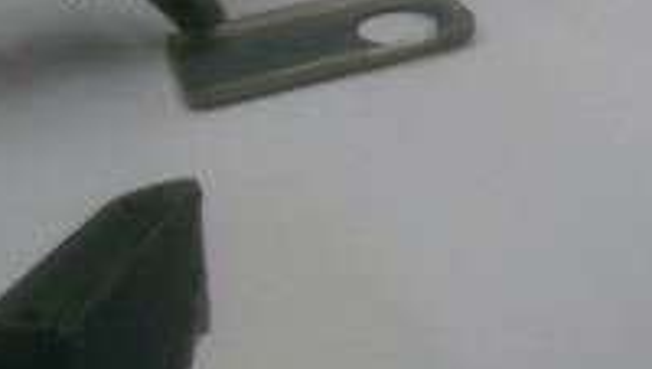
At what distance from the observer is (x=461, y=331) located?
23.9 cm

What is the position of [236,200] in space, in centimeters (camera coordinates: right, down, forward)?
(-3.7, 0.7, 30.6)

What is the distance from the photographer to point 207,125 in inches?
14.00

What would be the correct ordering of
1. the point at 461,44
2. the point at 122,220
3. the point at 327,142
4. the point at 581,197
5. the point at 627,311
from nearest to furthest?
1. the point at 122,220
2. the point at 627,311
3. the point at 581,197
4. the point at 327,142
5. the point at 461,44

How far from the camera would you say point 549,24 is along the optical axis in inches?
16.01

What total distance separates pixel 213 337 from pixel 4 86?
231mm

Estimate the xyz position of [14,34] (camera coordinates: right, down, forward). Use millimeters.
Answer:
(-188, -92, 455)

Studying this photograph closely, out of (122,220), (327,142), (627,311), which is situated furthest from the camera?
(327,142)

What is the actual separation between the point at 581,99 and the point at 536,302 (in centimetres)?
13.9

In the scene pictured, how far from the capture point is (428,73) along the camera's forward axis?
0.374m

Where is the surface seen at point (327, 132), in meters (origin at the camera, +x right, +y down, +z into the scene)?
(0.002, -0.025, 0.341)

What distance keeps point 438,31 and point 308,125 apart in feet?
0.360

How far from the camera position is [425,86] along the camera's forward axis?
0.364 m

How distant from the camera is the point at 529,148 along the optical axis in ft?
1.030

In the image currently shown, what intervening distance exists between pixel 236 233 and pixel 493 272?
10.3 cm

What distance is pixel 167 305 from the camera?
86 millimetres

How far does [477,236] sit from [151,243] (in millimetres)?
207

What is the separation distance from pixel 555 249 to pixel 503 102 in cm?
10.6

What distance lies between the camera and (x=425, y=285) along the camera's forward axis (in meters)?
0.256

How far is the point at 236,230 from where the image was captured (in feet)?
0.959

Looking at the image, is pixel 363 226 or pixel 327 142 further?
pixel 327 142

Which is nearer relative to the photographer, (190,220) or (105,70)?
(190,220)

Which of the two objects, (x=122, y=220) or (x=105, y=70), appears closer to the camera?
(x=122, y=220)
